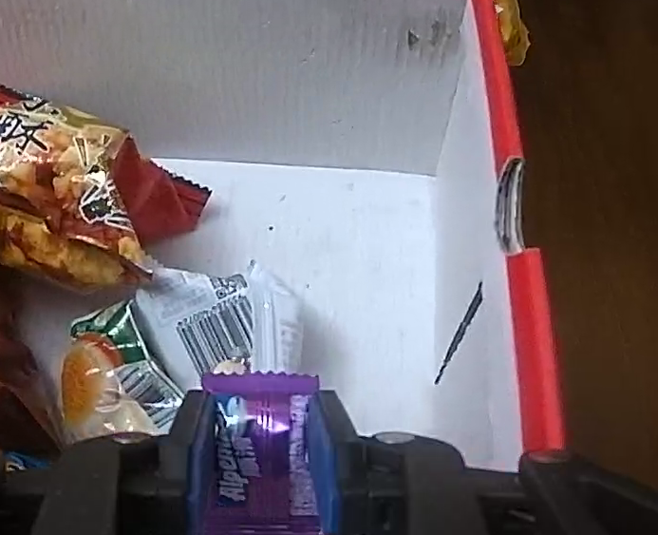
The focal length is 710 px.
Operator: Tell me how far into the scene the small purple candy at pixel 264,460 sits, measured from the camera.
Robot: 13.1 centimeters
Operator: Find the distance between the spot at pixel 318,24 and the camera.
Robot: 24.7 centimeters
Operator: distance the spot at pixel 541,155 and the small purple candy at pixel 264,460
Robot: 133.5 centimeters
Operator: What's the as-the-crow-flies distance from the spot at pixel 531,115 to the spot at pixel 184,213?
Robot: 128.6 centimeters
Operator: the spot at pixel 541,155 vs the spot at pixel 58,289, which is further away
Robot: the spot at pixel 541,155
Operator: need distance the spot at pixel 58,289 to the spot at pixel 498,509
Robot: 20.9 centimeters
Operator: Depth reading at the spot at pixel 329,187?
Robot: 30.3 centimeters
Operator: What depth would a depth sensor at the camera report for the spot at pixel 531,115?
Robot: 142.5 centimeters
